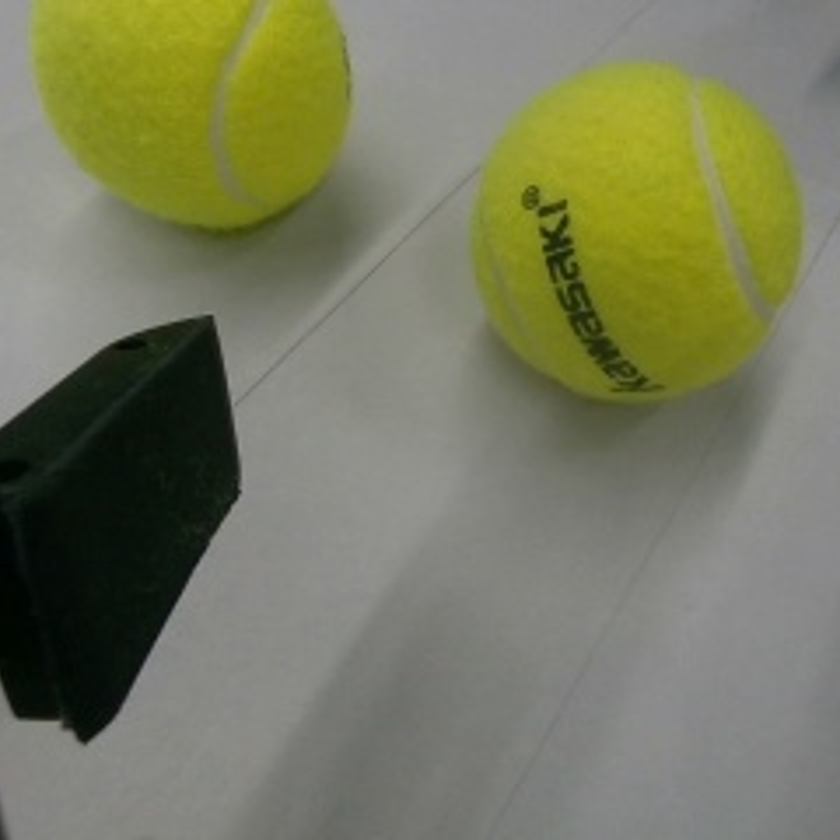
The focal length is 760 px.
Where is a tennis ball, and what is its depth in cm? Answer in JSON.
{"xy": [638, 201], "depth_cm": 12.9}
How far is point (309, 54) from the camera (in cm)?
15.5
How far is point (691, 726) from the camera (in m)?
0.139
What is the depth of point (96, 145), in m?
0.154
